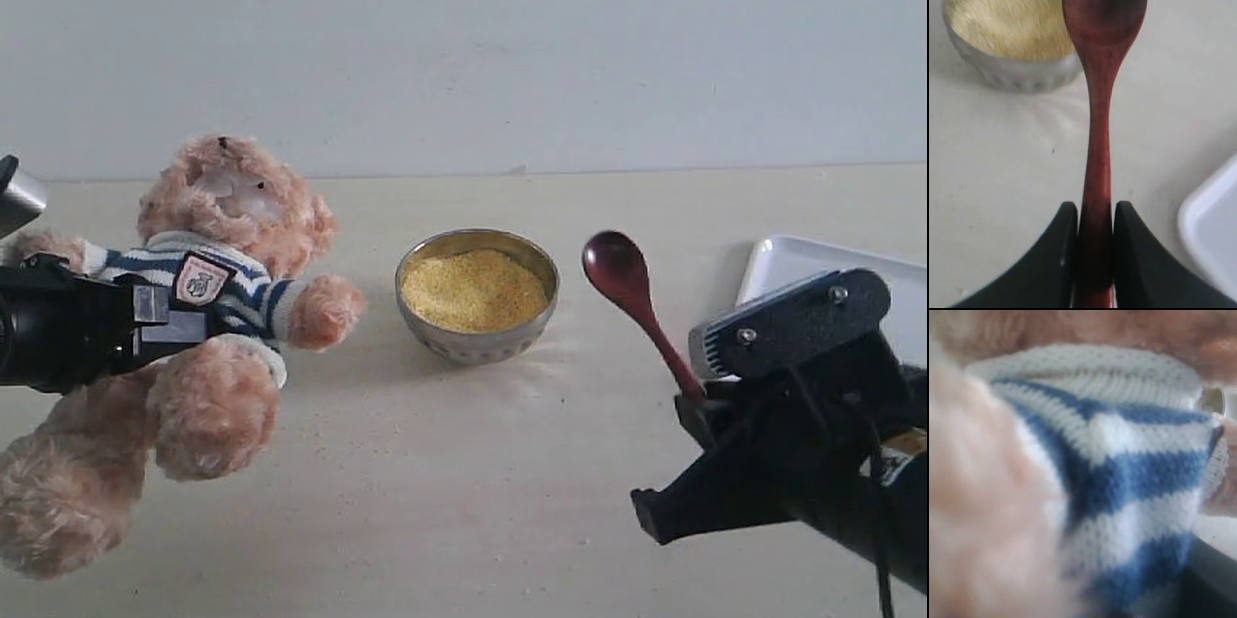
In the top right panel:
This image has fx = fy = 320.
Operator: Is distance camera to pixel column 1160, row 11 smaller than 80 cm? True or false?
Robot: true
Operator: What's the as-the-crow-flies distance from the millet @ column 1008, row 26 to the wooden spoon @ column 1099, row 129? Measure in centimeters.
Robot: approx 22.9 cm
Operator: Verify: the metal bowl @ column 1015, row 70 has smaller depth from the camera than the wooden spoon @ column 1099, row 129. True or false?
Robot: false
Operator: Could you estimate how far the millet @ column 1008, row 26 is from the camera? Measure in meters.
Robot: About 0.299 m.
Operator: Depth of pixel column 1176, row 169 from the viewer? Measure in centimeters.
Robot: Pixel column 1176, row 169 sits about 29.0 cm away.
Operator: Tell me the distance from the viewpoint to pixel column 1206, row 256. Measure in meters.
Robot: About 0.245 m from the camera.
